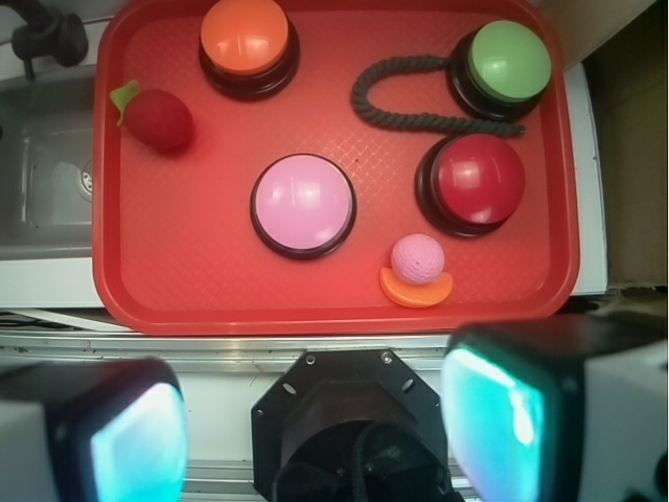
Give a pixel on a red plush strawberry, and its distance along the optical axis in centimeters. 159,118, 26.0 centimeters
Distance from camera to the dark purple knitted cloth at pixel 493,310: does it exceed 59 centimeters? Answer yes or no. I'd need a view that shows the dark purple knitted cloth, and this one doesn't.
Can you tell how far the small pale pink ribbed ball is from the camera? Answer in centimeters. Roughly 25.3 centimeters from the viewpoint.
Compute the depth of the orange button at pixel 246,38 in camera coordinates. Answer in centimeters. 26.1 centimeters.
